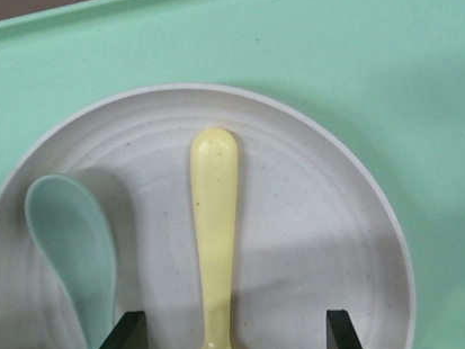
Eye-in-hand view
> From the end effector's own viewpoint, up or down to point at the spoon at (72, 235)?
up
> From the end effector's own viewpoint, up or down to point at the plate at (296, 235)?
up
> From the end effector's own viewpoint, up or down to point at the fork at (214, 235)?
up
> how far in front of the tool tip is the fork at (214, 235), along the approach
approx. 4.2 cm
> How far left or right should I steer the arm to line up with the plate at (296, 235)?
right: 2.6 cm
